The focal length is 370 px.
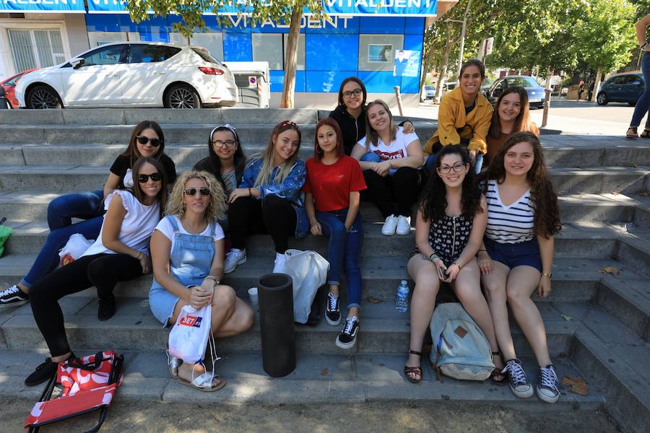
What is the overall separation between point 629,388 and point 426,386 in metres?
1.17

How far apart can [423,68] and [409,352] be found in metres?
30.7

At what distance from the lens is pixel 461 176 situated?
2.74 meters

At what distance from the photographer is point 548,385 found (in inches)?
94.1

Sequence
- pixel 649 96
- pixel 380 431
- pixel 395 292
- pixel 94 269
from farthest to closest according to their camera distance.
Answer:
pixel 649 96, pixel 395 292, pixel 94 269, pixel 380 431

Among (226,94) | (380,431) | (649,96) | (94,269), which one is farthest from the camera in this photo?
(226,94)

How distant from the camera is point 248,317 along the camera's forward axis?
8.86 ft

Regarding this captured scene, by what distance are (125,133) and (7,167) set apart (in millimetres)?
1494

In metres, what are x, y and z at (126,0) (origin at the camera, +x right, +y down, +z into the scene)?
(-3.37, -3.68, 6.35)

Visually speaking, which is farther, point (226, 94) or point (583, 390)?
point (226, 94)

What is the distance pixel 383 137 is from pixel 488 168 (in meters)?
1.16

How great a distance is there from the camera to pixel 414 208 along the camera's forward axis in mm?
3941

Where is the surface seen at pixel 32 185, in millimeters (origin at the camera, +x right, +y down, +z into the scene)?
(-3560, -373, 4539)

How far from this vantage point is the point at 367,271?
10.8 feet

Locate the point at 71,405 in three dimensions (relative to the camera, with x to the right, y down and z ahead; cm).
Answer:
(-154, 114, 226)

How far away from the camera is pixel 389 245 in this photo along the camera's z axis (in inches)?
140

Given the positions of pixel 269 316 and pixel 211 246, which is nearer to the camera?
pixel 269 316

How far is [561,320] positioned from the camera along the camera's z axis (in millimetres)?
2902

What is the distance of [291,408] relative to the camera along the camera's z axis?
2.38 m

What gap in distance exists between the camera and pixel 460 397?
7.88 ft

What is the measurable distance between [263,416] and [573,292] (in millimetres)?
2681

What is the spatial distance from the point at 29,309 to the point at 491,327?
3.58 metres

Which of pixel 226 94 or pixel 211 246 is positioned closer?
pixel 211 246
